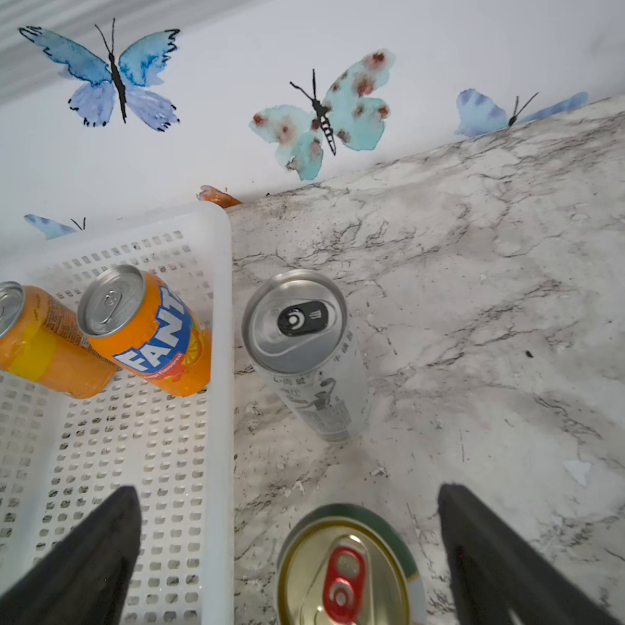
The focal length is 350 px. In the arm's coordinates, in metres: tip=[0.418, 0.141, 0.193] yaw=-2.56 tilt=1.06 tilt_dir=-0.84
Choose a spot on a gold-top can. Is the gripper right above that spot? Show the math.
Gold-top can: at (343, 573)
Going straight down, the gripper lands at: (324, 526)
Error right in the picture ≈ 0.006 m
Error up in the picture ≈ -0.016 m
Picture right, in the arm's axes = (cos(yaw), sin(yaw)) = (cos(-2.56), sin(-2.56)) = (-0.836, -0.549)
Picture up, in the arm's axes = (-sin(yaw), cos(yaw)) = (0.549, -0.836)
Move = error right * picture right + error up * picture up = 0.006 * (-0.836, -0.549) + (-0.016) * (0.549, -0.836) = (-0.014, 0.010) m
New position = tip + move = (0.418, 0.141) + (-0.014, 0.010) = (0.404, 0.151) m
Distance to move = sqrt((-0.014)^2 + 0.010^2) = 0.017 m
Lined up (within 0.02 m)? 0.017 < 0.02, so yes
